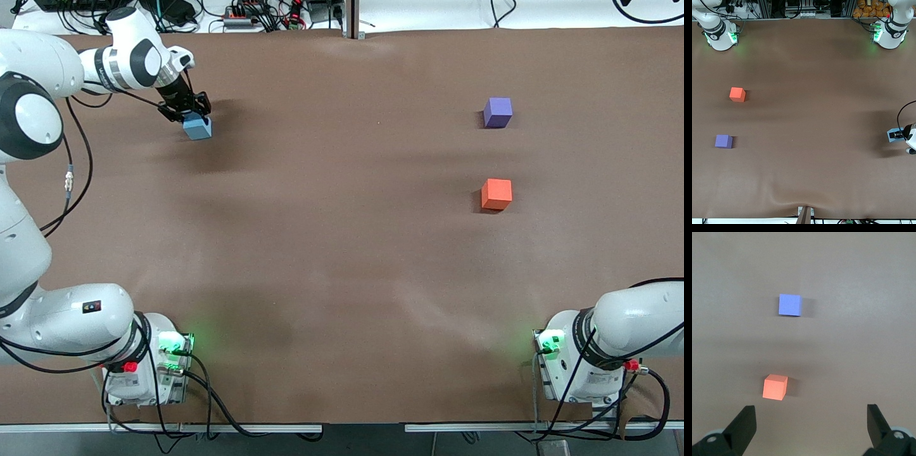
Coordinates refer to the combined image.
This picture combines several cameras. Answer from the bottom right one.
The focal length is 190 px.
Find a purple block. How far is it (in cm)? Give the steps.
Position in the image: (789, 304)
Opposite edges: (779, 304), (802, 305)
Apparent size = sqrt((802 - 779)**2 + (305 - 304)**2) = 23 px
Physical size ~ 6.8 cm
Distance from the camera = focal length * physical size / apparent size = 190 * 6.8 / 23 = 56.2 cm
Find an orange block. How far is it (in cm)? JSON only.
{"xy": [775, 388], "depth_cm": 59.3}
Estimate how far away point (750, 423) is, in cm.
14.2
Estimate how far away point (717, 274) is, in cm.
61.1
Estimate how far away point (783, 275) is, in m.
0.61
